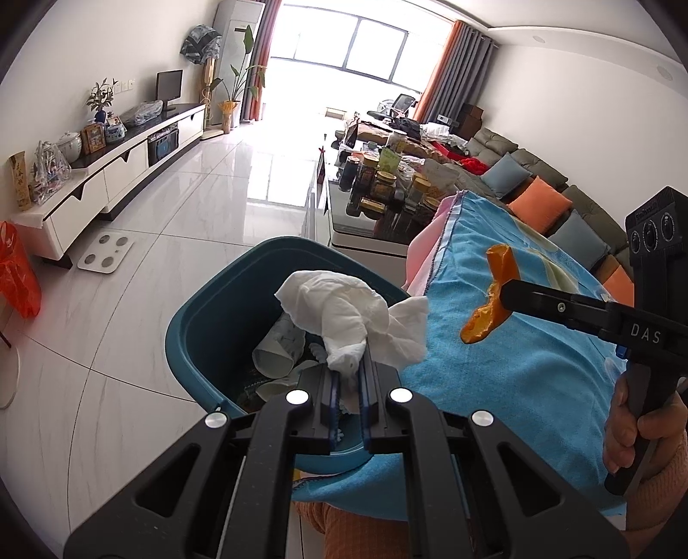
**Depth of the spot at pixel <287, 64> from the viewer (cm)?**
Close to 334.8 cm.

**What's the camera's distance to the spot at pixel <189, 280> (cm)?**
It's about 102.2 cm away.

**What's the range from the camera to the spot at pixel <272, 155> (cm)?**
Depth: 230.0 cm.

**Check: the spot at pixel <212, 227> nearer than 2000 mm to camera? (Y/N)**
Y

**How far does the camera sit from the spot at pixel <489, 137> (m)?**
Roughly 2.349 m from the viewpoint.

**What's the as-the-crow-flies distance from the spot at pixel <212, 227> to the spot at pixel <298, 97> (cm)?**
I'd say 374.7 cm.

